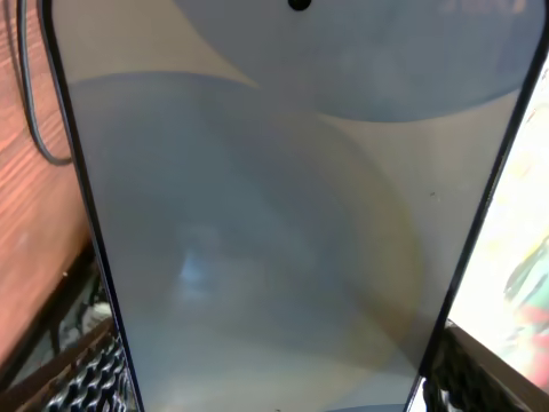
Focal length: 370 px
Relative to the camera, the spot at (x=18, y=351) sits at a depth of 34.0 centimeters.
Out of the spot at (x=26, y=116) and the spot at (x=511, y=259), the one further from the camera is the spot at (x=511, y=259).
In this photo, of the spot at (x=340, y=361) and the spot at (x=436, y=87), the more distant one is the spot at (x=340, y=361).
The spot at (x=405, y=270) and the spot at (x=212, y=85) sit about 5.5 centimeters from each other.
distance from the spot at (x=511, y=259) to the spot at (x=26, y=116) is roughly 125.6 centimeters
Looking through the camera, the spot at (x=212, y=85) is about 6.3 centimeters away.
